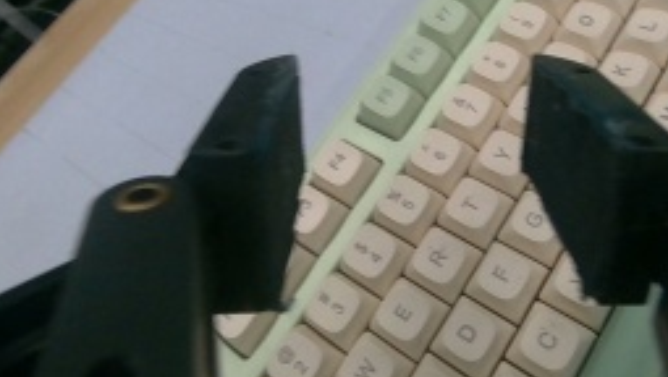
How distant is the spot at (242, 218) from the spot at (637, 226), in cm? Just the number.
5.8
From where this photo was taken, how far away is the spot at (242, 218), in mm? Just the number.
86
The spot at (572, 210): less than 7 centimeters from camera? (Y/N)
N.
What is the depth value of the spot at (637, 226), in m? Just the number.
0.080
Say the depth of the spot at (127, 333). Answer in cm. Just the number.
6.0
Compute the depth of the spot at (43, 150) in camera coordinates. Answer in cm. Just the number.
32.5
